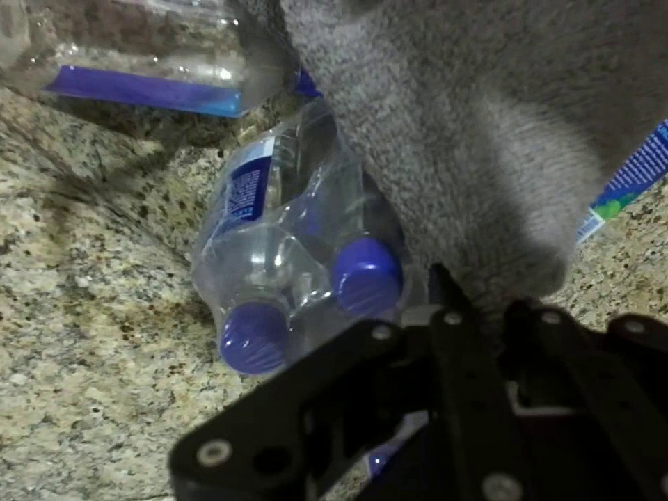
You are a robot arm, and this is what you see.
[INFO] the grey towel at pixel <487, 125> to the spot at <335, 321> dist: 13 centimeters
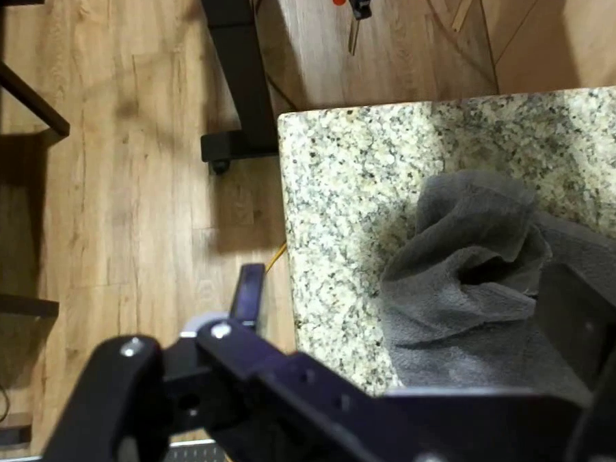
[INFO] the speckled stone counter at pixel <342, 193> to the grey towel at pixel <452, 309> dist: 18 centimeters
